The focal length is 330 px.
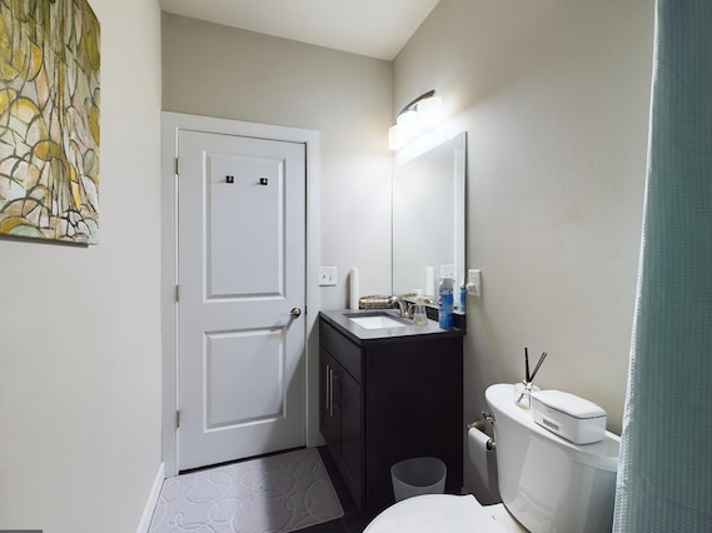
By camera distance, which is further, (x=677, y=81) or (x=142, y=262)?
(x=142, y=262)

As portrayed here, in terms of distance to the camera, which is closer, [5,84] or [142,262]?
[5,84]

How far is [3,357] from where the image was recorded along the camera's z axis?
60 centimetres

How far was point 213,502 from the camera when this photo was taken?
1636 mm

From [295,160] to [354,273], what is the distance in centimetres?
82

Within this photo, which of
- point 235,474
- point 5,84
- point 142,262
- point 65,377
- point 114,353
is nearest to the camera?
point 5,84

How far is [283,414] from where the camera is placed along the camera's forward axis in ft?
6.73

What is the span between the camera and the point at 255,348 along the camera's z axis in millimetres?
1980

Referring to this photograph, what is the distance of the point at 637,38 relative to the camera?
911 mm

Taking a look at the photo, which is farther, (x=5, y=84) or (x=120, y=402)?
(x=120, y=402)

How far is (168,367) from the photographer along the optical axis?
5.90ft

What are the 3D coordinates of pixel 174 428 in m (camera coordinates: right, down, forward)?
(-1.03, 0.91, 1.82)

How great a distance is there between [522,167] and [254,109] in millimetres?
1557

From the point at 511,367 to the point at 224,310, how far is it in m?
1.52

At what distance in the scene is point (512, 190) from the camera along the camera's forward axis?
1336mm

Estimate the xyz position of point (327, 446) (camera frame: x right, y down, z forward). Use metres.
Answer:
(-0.19, 1.13, 2.07)

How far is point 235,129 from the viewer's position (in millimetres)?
1904

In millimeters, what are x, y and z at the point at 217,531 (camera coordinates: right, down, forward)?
(-628, 1190, 1464)

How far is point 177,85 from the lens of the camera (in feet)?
5.97

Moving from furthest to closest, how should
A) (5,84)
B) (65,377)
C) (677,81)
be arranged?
(65,377), (677,81), (5,84)

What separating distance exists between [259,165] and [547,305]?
65.7 inches

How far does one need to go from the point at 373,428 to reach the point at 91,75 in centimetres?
161

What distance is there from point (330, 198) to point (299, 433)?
1533 millimetres
